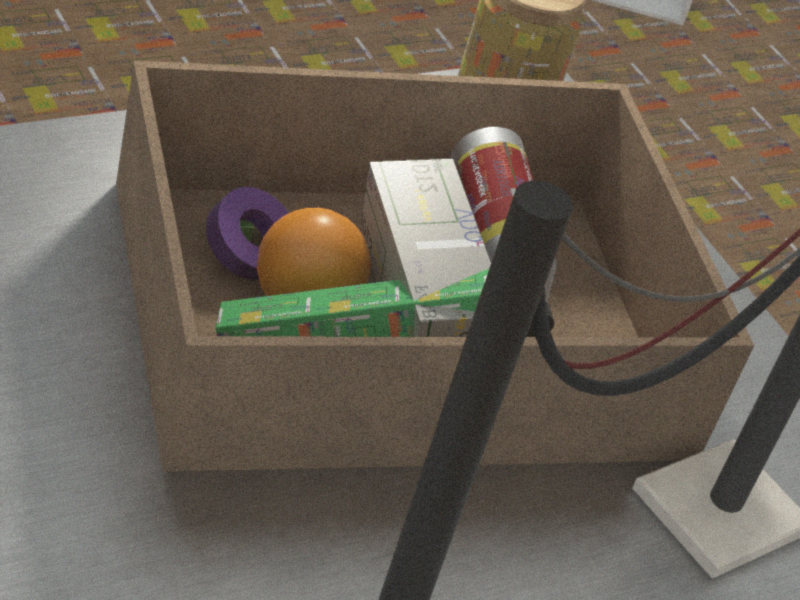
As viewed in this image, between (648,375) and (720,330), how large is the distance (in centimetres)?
5.7

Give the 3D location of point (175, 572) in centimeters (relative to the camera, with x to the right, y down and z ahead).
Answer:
(-14.4, 17.5, 115.8)

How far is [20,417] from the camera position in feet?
4.021

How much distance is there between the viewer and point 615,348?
123.0 centimetres

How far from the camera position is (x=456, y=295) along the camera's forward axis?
4.073ft

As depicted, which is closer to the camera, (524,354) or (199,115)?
(524,354)

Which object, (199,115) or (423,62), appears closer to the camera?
(199,115)

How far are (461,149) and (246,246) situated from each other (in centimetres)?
18.1

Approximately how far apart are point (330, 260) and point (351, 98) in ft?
0.560

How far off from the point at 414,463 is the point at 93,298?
0.268 m

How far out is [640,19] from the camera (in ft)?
10.970

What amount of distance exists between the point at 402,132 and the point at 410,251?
19.0 centimetres

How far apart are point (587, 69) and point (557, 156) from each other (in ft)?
5.649

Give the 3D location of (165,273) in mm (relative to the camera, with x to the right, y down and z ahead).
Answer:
(-157, -18, 1213)

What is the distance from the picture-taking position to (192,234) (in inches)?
54.97

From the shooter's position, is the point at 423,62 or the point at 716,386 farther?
the point at 423,62

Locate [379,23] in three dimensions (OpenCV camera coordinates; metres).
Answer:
(-0.036, -0.481, 3.145)

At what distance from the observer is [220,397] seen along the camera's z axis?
46.42 inches

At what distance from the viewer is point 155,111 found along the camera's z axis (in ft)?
4.506

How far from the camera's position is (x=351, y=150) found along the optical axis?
4.734 feet

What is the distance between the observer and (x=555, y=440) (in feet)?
4.218

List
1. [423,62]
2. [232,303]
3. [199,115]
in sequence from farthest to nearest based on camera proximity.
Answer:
[423,62] → [199,115] → [232,303]

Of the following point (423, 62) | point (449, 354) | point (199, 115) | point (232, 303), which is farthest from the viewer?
point (423, 62)
